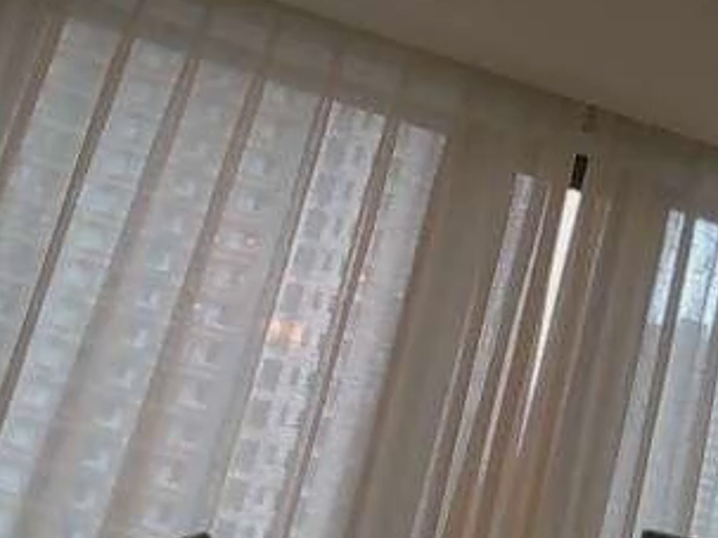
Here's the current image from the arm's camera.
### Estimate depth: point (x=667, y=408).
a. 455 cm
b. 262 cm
b

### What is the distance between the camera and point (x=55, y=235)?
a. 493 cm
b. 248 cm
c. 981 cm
b

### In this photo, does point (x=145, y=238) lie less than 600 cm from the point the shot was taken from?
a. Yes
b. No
a

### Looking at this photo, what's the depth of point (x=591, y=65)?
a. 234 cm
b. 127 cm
a

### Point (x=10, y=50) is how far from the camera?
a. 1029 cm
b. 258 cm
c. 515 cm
b

